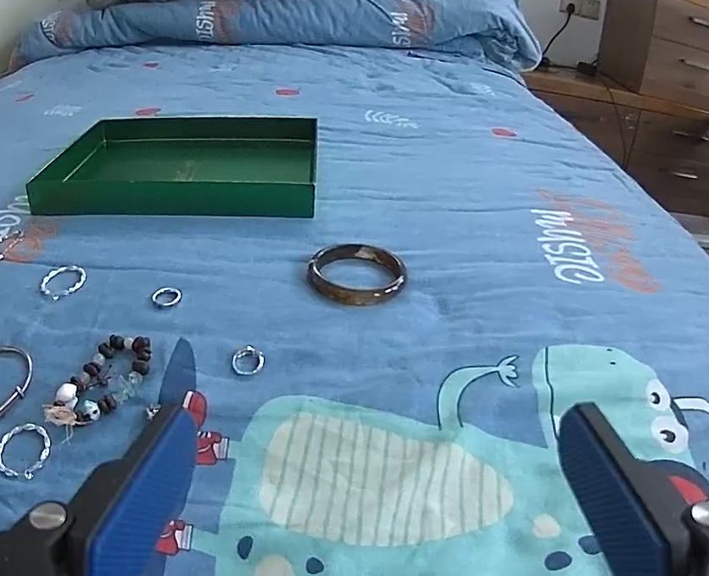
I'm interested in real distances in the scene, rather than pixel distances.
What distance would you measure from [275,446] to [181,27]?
1.353m

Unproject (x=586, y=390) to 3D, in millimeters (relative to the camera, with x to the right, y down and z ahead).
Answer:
(149, 68, 308)

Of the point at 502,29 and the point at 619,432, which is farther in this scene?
the point at 502,29

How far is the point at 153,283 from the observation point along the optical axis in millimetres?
381

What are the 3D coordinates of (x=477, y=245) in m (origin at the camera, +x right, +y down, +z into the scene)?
(0.111, -0.038, 0.461)

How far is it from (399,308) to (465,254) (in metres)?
0.101

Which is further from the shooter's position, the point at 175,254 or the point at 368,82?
the point at 368,82

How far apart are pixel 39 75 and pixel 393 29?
952 mm

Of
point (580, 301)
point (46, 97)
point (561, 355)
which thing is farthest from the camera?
point (46, 97)

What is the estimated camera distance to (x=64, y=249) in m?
0.414

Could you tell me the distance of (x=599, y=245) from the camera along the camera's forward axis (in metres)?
0.474

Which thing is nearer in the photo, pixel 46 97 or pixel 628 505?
pixel 628 505

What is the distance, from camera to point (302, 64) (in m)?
1.066

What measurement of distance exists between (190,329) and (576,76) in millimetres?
1693

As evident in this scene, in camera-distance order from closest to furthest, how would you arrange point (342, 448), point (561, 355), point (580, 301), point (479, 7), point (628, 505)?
point (628, 505) < point (342, 448) < point (561, 355) < point (580, 301) < point (479, 7)

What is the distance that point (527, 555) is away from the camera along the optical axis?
0.225 metres

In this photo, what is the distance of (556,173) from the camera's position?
634 mm

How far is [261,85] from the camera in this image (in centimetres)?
92.9

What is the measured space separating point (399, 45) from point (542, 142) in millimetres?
736

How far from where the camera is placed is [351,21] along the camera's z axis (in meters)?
1.284

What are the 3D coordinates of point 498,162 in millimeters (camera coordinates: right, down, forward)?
(188, -164, 651)

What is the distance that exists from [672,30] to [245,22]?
4.500ft

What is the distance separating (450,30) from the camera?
4.258 feet
